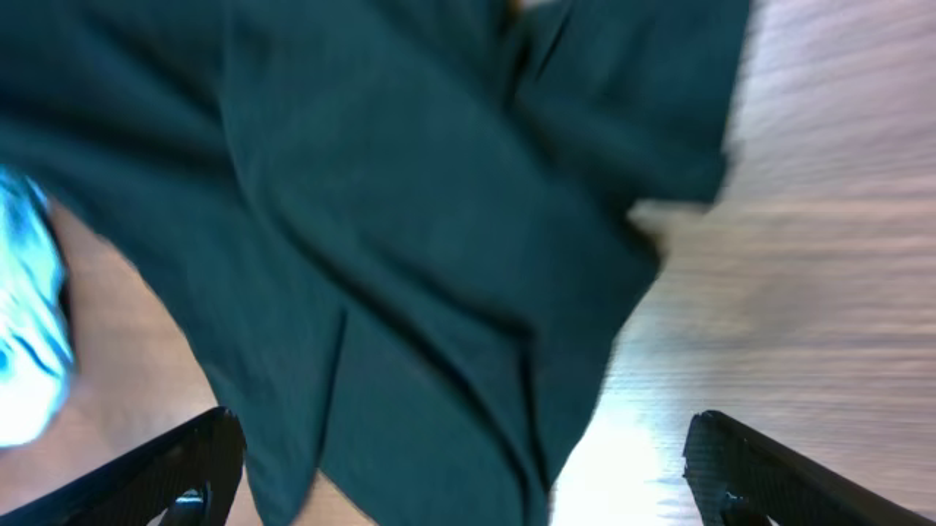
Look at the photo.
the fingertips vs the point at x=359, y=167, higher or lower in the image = lower
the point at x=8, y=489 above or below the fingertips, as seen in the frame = below
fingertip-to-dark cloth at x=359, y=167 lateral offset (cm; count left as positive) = 6.8
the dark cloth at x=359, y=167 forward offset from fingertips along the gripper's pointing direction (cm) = 22.7
